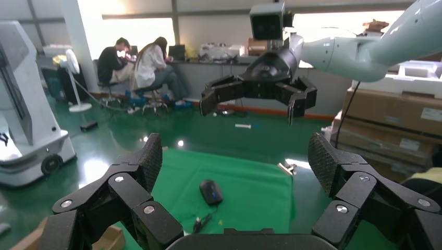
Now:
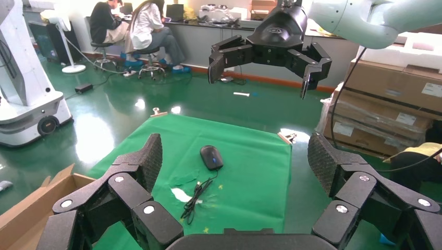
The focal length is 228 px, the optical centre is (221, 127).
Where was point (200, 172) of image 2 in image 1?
[199, 207]
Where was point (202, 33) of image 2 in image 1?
[202, 69]
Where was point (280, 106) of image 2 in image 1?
[282, 136]
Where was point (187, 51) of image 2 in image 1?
[189, 87]
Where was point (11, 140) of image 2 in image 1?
[14, 180]
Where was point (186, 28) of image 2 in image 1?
[187, 66]
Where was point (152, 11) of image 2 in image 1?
[156, 52]
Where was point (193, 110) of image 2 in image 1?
[195, 144]
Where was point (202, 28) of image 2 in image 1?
[202, 66]
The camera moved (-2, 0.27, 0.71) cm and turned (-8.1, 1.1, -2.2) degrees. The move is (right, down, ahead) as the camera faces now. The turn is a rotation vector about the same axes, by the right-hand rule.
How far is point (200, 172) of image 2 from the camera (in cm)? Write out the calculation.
In image 1: (199, 207)
Lens distortion: small
Without the rotation = (199, 207) rotated by (8.1, -1.1, 2.2) degrees = (193, 171)
Parallax in x = 193 − 200 = -7 px, too small to triangulate
Estimated depth ≈ 71.4 cm
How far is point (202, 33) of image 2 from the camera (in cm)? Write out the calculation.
In image 1: (202, 69)
Lens distortion: small
Without the rotation = (202, 69) rotated by (8.1, -1.1, 2.2) degrees = (200, 32)
Parallax in x = 200 − 202 = -2 px, too small to triangulate
Estimated depth ≈ 306.0 cm
